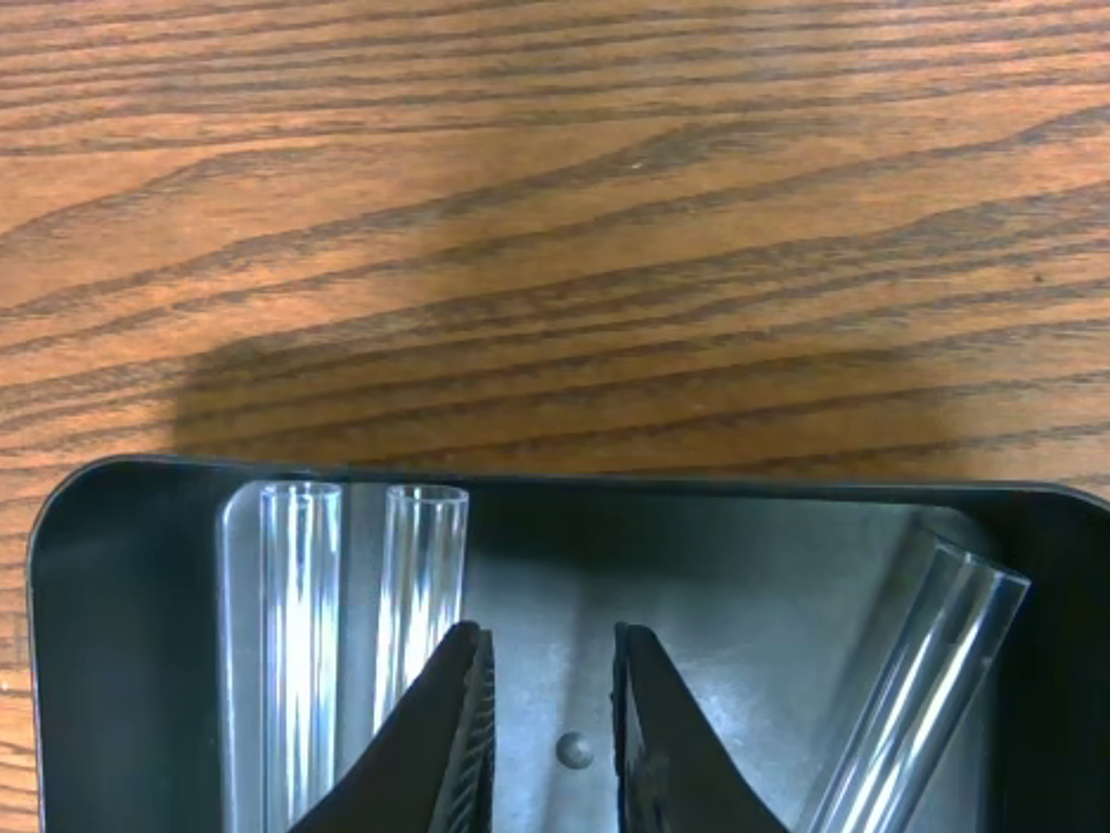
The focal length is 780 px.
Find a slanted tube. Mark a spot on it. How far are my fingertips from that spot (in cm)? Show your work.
Where the fingertips would meet: pixel (560, 663), depth ≈ 9.8 cm
Slanted tube: pixel (924, 687), depth ≈ 15.6 cm
Ahead = object depth − fingertip depth = 15.6 − 9.8 = 5.8 cm
Right of the fingertips ≈ 7.4 cm
Down from the fingertips ≈ 2.2 cm
Straight-line distance = √(ahead² + right² + down²) = √(5.8² + 7.4² + 2.2²) = 9.7 cm
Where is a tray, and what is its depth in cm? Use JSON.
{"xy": [60, 687], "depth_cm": 14.1}
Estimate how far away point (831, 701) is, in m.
0.16
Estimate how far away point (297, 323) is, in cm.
17.4
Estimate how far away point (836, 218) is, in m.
0.15
